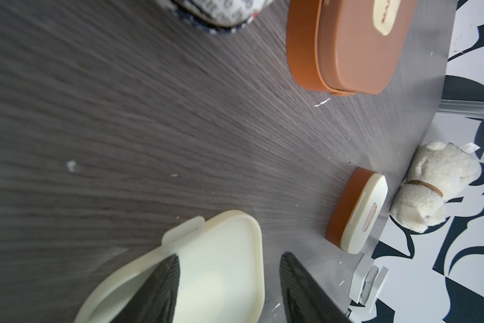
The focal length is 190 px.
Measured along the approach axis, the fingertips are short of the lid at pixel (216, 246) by 17 millimeters.
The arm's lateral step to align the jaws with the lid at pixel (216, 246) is 5 millimeters left.
